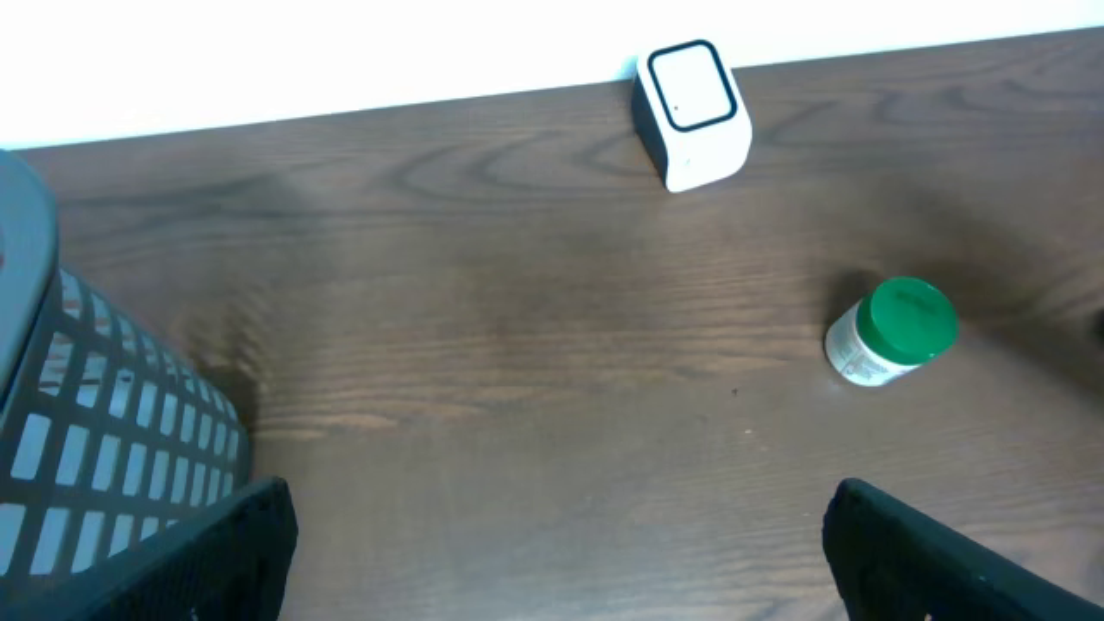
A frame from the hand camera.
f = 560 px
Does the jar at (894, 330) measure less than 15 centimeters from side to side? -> yes
